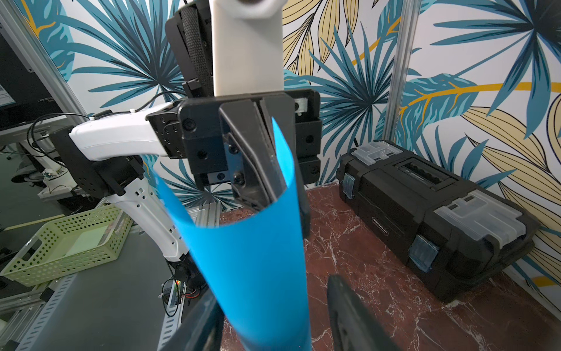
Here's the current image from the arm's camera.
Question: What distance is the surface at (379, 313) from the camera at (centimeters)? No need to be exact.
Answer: 45 cm

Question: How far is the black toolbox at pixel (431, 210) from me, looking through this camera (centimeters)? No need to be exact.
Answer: 42 cm

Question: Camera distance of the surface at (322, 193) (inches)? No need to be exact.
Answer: 31 in

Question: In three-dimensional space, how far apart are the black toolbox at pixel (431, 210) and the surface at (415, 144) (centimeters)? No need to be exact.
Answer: 36 cm

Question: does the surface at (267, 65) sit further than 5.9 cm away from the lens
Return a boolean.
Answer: true

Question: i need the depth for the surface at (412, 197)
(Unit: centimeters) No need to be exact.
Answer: 46 cm

